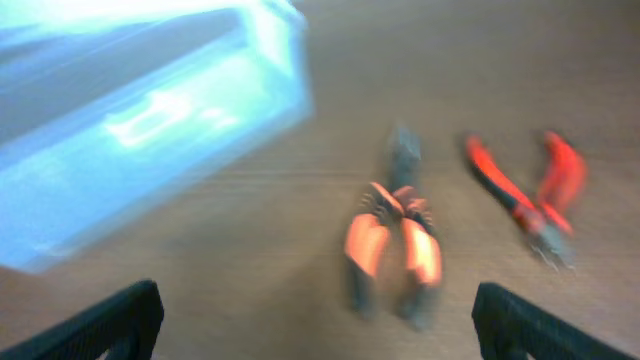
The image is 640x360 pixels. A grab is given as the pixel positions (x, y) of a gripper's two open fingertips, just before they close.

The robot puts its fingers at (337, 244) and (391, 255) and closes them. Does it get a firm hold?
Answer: Yes

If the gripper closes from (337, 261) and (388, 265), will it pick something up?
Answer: Yes

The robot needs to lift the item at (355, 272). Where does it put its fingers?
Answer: [[337, 244], [391, 256]]

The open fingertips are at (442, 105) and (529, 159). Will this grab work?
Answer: No

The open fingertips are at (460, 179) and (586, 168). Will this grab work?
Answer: Yes

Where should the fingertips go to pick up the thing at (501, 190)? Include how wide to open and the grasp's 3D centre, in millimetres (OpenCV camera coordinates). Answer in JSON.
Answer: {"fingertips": [[461, 180], [586, 182]], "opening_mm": 83, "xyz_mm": [150, 2, 237]}

